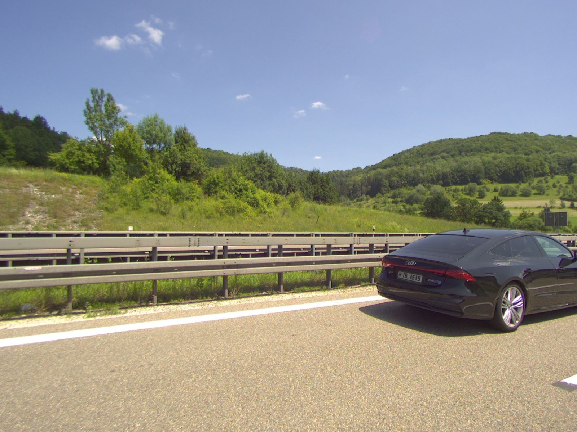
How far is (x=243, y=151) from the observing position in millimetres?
68005

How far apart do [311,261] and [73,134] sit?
53.6m

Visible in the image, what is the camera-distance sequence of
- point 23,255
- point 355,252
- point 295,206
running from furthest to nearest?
point 295,206 > point 355,252 > point 23,255

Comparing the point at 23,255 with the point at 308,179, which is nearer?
the point at 23,255

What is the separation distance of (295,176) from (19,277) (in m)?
66.5

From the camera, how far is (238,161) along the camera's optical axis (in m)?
62.8

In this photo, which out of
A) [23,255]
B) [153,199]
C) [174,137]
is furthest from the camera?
[174,137]

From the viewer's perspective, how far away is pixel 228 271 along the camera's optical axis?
681 cm

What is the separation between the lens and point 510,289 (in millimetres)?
4869

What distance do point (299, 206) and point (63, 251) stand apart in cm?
3213

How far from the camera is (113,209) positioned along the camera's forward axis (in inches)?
1100

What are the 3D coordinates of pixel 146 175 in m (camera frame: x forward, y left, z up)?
(33.48, 13.33, 3.62)

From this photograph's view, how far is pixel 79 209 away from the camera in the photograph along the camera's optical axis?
89.8ft

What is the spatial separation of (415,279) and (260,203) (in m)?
31.2

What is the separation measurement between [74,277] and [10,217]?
23943 millimetres

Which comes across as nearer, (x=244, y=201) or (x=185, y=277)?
(x=185, y=277)

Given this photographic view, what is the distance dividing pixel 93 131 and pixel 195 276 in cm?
5077

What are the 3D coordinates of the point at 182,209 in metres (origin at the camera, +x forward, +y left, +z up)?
(30.26, 9.00, 0.50)

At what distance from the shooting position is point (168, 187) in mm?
33490

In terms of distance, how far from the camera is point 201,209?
104 ft

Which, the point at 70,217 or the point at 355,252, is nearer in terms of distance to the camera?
the point at 355,252

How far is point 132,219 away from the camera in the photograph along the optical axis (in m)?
27.3

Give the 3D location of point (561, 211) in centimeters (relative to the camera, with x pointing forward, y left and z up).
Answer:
(5197, -4004, 66)
